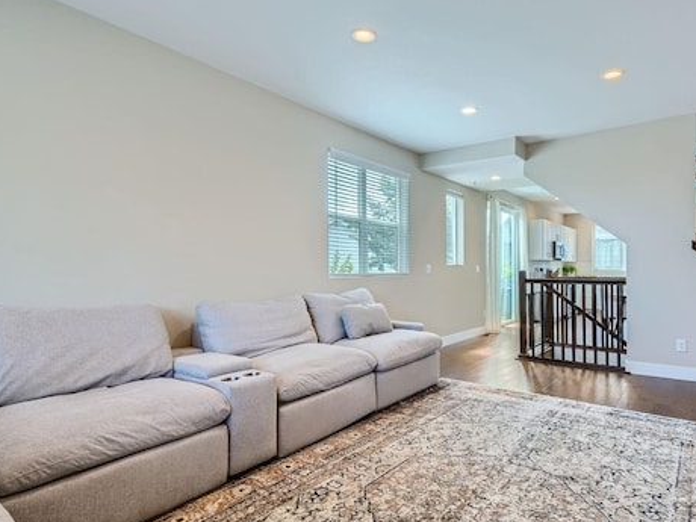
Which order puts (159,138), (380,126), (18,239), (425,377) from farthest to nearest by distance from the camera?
1. (380,126)
2. (425,377)
3. (159,138)
4. (18,239)

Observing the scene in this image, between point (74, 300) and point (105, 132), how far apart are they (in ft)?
3.36

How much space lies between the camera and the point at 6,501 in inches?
61.9

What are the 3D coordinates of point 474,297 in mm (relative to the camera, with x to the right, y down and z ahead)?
(2018, 577, 6412)

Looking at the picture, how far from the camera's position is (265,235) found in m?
3.68

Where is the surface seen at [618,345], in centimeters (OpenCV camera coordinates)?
(297, 93, 424)

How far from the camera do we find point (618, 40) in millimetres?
2510

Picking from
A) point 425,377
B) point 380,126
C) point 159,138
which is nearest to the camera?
point 159,138

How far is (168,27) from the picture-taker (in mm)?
2814

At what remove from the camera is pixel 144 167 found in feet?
9.73

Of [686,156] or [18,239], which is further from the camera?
[686,156]

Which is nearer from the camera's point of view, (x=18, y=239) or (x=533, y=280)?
(x=18, y=239)

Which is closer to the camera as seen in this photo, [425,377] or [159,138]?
[159,138]

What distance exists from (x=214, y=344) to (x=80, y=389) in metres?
0.83

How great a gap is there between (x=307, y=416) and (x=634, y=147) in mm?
4093

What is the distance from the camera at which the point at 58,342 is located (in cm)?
228

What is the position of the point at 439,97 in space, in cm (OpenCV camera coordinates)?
(81, -141, 359)

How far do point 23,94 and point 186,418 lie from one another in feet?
6.43

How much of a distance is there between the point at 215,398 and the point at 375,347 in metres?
1.37

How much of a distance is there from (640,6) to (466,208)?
13.8 feet

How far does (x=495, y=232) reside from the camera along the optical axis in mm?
6935

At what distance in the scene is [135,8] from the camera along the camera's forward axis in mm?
2625

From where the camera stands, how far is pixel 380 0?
2346mm
